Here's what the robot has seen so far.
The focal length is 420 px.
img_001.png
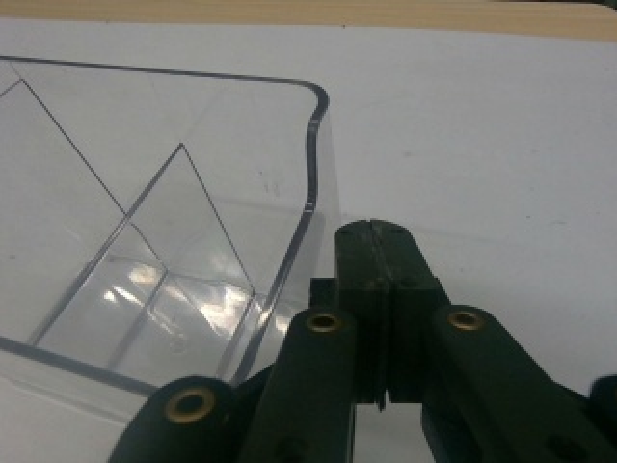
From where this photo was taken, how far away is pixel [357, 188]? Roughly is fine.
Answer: It's 21 cm away.
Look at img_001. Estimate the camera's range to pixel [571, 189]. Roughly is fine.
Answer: The depth is 19 cm.
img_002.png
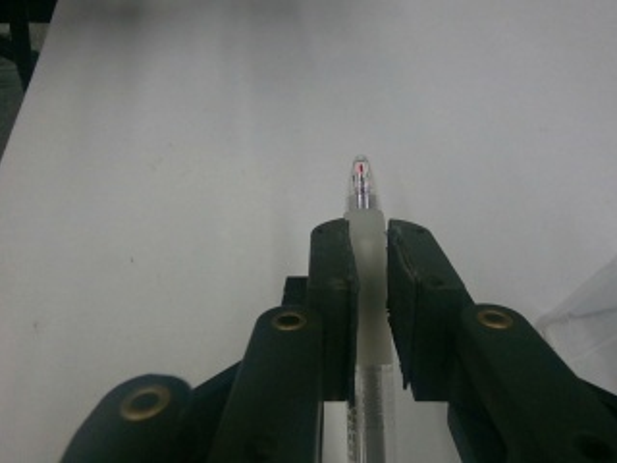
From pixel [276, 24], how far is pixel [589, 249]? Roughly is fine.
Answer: My estimate is 21 cm.
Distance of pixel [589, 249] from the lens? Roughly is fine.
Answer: It's 17 cm away.
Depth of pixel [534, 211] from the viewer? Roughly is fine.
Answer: The camera is 18 cm from pixel [534, 211].
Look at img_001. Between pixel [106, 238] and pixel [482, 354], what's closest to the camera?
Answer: Pixel [482, 354], it seems.
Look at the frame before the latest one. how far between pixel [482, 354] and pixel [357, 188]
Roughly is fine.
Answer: 16 cm or so.
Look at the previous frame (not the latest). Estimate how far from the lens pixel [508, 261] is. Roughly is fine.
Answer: 18 cm.
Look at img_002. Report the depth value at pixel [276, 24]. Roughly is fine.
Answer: Estimated at 26 cm.
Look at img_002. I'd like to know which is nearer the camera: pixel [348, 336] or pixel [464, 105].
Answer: That would be pixel [348, 336].
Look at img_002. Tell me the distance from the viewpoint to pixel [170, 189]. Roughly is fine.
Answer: Looks like 20 cm.
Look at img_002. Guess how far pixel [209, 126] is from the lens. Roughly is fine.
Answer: Around 22 cm.
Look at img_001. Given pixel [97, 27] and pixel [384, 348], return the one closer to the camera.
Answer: That's pixel [384, 348].
